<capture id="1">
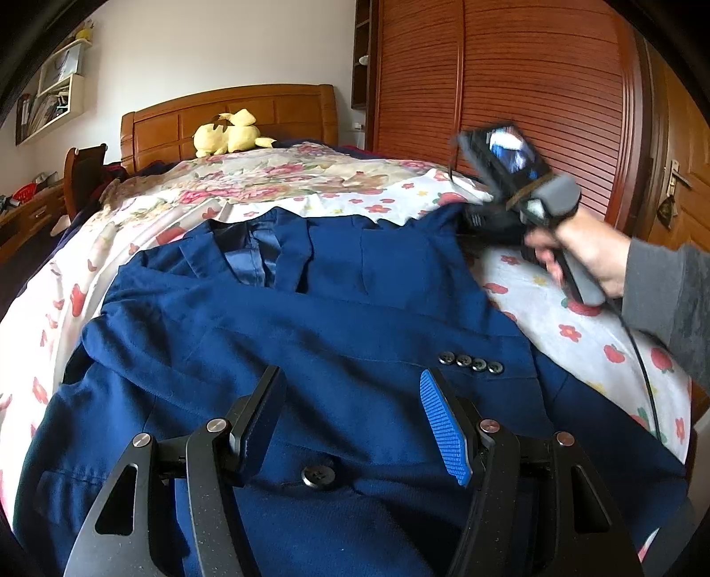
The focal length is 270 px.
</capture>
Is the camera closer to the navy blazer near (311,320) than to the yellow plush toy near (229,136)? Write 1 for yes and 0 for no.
1
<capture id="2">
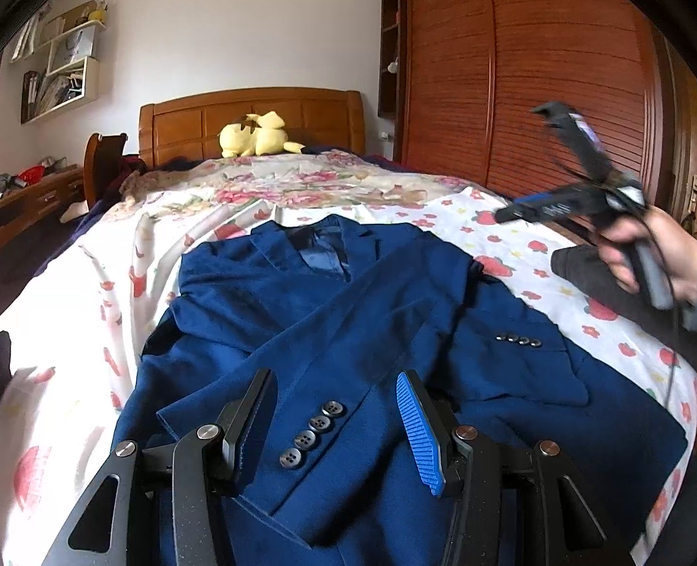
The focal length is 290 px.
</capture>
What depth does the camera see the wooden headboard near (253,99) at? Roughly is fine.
1381mm.
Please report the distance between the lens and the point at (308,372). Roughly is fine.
194mm.
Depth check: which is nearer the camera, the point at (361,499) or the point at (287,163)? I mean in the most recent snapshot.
The point at (361,499).
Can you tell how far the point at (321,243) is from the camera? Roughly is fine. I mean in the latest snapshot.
417mm.
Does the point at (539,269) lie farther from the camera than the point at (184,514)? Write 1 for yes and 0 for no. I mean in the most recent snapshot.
1
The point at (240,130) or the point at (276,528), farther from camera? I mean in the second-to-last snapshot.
The point at (240,130).
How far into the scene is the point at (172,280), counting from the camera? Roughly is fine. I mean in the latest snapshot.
324mm.
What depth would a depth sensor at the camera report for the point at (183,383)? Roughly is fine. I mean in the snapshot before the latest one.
150mm.
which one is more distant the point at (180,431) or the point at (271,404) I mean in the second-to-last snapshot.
The point at (180,431).
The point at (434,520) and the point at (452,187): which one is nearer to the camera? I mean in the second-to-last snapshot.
The point at (434,520).
